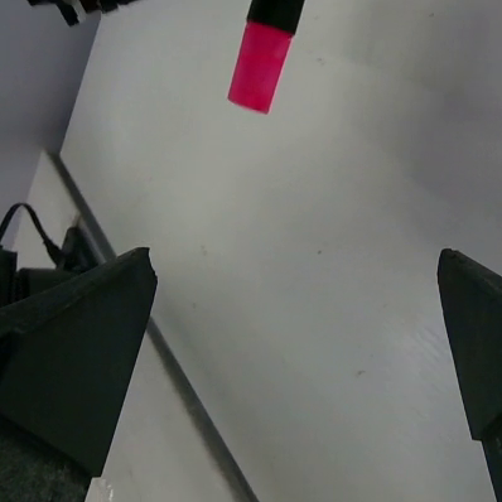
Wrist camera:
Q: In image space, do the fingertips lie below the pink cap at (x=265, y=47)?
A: Yes.
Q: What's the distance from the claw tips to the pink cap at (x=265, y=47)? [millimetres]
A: My estimate: 85 mm.
